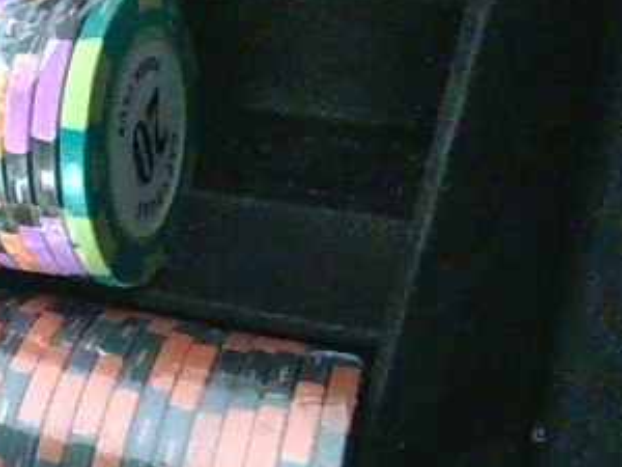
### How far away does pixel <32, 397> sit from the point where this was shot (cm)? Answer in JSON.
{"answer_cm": 8.9}

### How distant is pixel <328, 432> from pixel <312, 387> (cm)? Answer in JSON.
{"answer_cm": 0.6}

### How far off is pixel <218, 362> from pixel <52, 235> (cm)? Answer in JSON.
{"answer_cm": 2.4}

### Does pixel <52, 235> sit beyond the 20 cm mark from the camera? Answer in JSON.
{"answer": false}

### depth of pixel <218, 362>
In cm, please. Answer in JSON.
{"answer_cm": 9.3}

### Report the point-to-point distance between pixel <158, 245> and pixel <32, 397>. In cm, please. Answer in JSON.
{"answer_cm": 2.6}

